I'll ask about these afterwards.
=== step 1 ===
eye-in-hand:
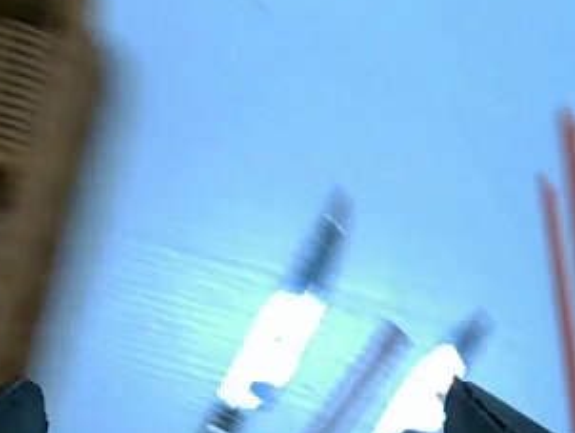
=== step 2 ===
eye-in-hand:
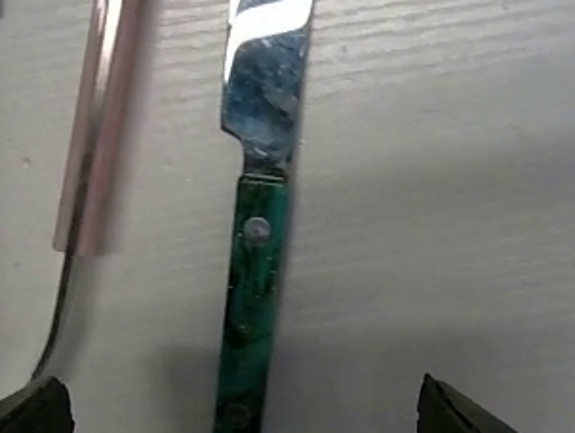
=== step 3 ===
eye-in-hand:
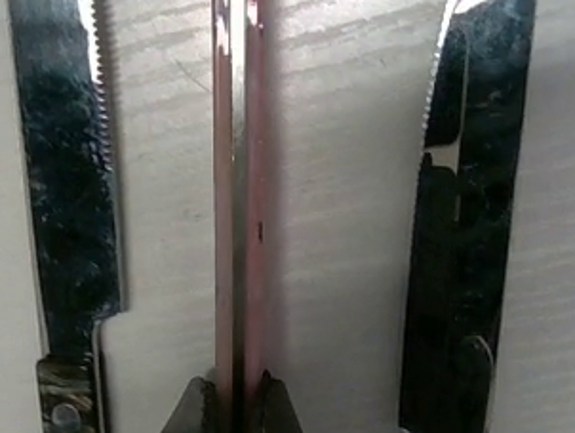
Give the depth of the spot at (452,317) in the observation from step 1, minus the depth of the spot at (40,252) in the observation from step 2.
162mm.

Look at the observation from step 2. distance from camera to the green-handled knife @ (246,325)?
Roughly 175mm.

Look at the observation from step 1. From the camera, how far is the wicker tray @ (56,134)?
Roughly 320mm.

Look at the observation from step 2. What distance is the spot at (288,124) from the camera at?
Roughly 172mm.

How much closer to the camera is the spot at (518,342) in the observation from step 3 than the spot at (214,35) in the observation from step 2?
36mm.

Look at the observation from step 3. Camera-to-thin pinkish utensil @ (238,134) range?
Roughly 138mm.

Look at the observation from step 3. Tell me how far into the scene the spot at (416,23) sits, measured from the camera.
Roughly 132mm.

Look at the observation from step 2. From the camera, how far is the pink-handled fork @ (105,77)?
Roughly 175mm.

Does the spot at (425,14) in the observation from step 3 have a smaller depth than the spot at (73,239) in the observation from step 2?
Yes.

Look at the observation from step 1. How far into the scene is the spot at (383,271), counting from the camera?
Roughly 353mm.

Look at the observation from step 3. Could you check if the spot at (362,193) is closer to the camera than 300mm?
Yes.

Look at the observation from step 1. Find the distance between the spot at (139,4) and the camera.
Roughly 394mm.

